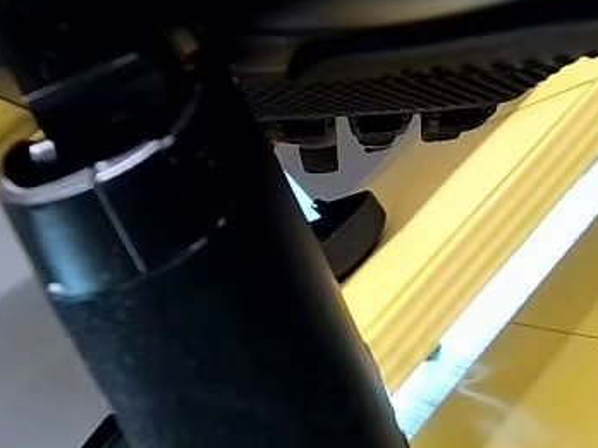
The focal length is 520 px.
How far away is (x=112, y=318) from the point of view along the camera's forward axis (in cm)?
6.6

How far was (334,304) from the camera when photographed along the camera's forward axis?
0.078m

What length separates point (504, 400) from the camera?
0.737m

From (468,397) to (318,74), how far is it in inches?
32.68

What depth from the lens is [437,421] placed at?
31.64 inches

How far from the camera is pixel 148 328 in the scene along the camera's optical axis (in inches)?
2.60

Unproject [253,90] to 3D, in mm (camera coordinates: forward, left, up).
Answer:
(71, 6, 18)

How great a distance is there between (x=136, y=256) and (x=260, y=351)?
20 millimetres

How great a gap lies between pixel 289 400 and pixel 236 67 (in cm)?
4.5

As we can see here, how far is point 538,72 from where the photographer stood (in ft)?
0.221

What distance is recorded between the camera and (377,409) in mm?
80

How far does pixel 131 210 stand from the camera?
0.062 meters

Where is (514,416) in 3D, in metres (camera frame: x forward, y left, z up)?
(0.700, -0.301, -0.269)

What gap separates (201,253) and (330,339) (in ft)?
0.079

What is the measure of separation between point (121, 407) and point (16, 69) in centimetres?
4.5

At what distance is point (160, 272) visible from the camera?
64 mm

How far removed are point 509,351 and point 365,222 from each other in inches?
17.26

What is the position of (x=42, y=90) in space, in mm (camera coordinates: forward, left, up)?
(60, 29, 15)
